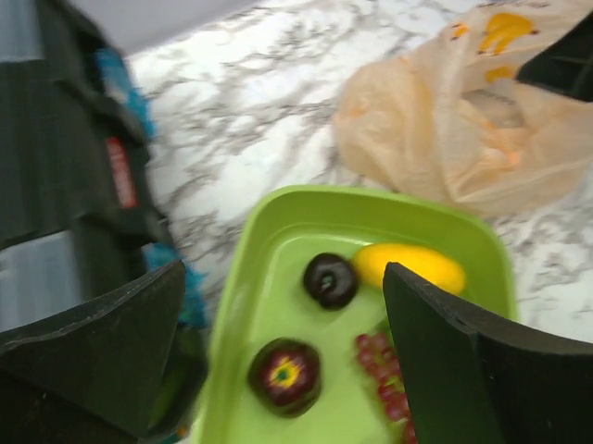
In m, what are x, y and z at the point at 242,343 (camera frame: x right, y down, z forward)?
(-0.060, 0.125, 0.384)

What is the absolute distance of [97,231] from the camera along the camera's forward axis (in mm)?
242

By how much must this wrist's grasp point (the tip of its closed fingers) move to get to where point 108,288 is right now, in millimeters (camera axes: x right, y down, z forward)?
(-115, 21, 81)

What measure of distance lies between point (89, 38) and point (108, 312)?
0.359 meters

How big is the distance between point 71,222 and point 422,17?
0.619m

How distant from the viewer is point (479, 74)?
493mm

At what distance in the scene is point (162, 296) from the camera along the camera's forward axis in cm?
12.4

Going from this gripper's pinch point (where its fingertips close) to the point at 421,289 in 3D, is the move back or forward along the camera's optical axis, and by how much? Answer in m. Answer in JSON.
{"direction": "back", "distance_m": 0.040}

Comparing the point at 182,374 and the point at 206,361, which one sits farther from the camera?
the point at 206,361

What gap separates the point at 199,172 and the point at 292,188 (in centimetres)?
15.8

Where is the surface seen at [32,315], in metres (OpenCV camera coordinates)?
(-0.152, 0.051, 0.204)

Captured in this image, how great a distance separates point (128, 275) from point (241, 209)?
215mm

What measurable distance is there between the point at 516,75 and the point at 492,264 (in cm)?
18.4

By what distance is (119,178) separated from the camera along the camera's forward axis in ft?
1.010

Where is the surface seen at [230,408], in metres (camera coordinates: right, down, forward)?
(-0.069, 0.182, 0.360)

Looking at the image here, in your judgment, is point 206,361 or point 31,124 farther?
point 206,361

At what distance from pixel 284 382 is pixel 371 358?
110 millimetres

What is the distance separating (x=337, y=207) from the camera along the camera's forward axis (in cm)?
40.9

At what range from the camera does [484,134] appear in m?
0.409

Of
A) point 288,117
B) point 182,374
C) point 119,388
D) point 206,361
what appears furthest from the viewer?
point 288,117

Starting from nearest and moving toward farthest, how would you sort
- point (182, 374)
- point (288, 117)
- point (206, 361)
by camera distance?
1. point (182, 374)
2. point (206, 361)
3. point (288, 117)

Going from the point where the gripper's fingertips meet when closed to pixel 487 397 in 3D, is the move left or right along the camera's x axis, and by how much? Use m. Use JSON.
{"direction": "right", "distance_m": 0.043}

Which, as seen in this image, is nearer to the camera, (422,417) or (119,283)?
(422,417)

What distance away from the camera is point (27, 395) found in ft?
0.204

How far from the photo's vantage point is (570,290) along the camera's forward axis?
1.439 ft

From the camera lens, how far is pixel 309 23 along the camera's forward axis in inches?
23.00

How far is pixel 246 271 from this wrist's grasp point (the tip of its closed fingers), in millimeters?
232
